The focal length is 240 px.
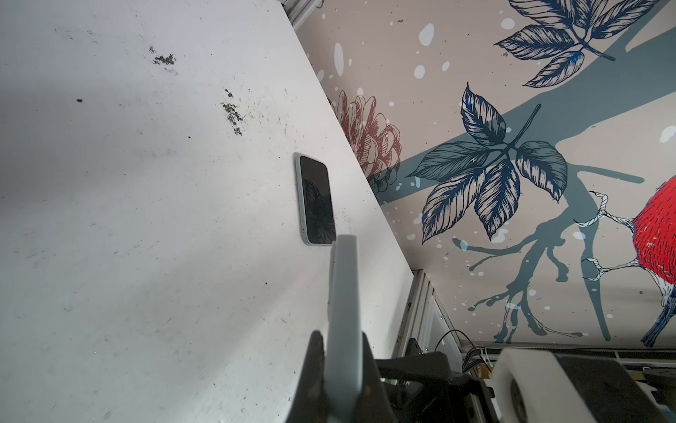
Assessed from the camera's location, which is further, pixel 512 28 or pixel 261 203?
pixel 512 28

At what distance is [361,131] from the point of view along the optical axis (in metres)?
0.626

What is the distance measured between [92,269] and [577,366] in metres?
0.313

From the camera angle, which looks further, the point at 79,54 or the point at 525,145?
the point at 525,145

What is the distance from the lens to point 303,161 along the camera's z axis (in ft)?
1.372

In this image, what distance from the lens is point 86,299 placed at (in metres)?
0.183

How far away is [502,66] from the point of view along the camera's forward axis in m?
0.439

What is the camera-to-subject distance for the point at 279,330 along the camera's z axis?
0.986 feet

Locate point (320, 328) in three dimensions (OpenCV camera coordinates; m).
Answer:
(-0.024, 0.168, 0.351)

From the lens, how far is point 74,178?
198 millimetres

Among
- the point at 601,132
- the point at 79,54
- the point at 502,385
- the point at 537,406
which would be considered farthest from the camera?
the point at 601,132

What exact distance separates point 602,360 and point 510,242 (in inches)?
21.12

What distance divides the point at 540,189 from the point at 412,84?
0.334 meters

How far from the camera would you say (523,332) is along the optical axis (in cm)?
62.9

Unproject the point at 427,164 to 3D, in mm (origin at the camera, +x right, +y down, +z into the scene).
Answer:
(221, -95, 575)

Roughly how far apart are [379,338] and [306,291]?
0.202 meters

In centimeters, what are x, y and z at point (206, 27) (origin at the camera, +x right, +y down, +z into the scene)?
(-19.2, -24.6, 35.0)

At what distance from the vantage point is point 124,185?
0.223 meters

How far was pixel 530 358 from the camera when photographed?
0.108m

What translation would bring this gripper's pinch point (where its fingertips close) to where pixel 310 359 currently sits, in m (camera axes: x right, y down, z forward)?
(-0.008, -0.005, -0.017)

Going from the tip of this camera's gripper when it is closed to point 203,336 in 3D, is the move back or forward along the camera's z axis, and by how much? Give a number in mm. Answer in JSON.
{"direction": "forward", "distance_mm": 142}

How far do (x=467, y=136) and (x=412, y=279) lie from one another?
1.156ft

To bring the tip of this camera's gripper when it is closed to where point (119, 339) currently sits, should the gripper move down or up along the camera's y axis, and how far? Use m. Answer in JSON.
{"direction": "down", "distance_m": 0.049}

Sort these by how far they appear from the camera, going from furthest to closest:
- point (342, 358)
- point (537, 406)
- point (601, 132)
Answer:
point (601, 132)
point (537, 406)
point (342, 358)

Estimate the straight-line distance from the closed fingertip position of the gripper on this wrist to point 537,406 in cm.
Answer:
8.6

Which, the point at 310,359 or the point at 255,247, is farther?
the point at 255,247

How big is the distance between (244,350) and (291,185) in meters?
0.225
